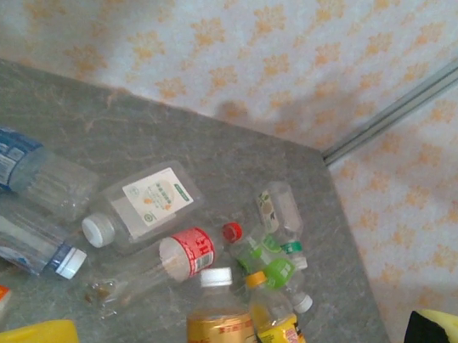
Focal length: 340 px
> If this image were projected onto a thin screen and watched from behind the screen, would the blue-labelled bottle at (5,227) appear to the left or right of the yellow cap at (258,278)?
right
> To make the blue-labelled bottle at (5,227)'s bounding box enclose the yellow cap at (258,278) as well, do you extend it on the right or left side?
right
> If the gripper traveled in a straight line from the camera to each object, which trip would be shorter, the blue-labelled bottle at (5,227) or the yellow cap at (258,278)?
the blue-labelled bottle
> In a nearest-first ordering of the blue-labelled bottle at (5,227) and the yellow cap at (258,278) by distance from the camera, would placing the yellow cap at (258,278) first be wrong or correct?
wrong
